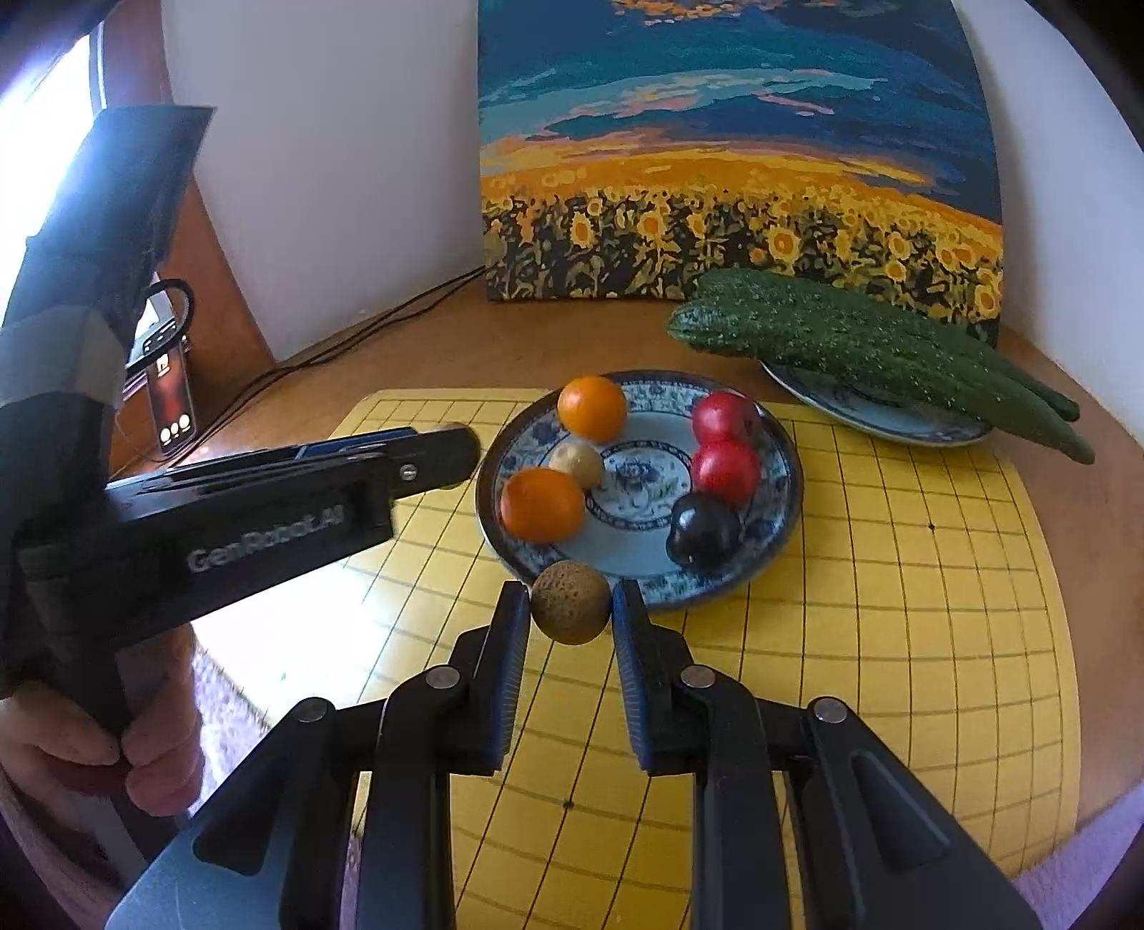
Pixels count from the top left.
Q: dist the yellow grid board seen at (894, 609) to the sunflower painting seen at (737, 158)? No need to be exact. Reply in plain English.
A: Estimated: 34cm.
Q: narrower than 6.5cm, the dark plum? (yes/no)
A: yes
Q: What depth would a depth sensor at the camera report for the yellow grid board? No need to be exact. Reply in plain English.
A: Its depth is about 14cm.
